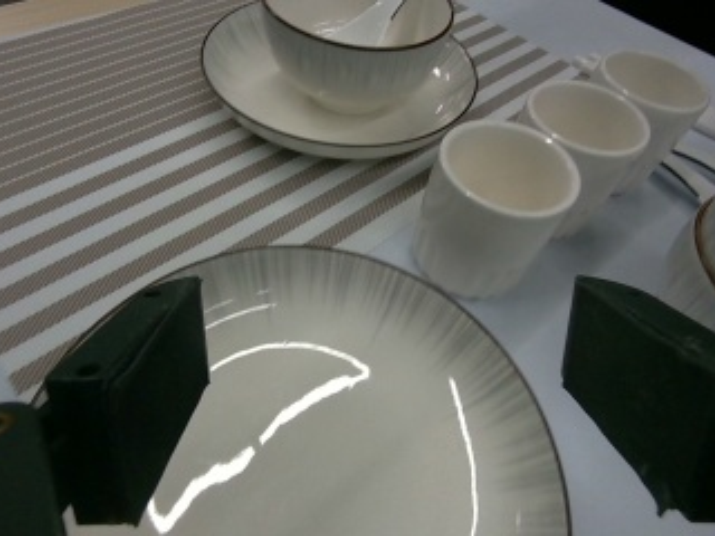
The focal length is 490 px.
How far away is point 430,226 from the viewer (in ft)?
0.768

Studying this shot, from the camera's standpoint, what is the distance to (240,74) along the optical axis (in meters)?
0.333

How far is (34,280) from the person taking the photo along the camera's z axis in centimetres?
23.1

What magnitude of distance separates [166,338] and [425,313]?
0.144 meters

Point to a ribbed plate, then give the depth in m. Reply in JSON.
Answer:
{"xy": [345, 436], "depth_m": 0.198}

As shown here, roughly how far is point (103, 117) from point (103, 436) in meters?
0.301

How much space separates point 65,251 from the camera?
0.799ft

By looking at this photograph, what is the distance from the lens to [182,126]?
1.019 ft

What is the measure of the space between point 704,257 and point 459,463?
131 mm

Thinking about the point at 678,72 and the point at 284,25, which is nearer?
the point at 284,25

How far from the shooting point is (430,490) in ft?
0.613

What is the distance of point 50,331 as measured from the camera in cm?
21.7

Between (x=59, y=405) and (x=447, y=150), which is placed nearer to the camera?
(x=59, y=405)

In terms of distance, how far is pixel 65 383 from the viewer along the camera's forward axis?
6.1 centimetres

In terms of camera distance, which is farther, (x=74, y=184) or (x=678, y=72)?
(x=678, y=72)

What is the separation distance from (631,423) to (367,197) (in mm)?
226

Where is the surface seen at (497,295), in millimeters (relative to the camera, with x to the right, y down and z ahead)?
(73, 15, 257)

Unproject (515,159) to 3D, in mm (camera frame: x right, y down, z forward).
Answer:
(79, -54, 243)
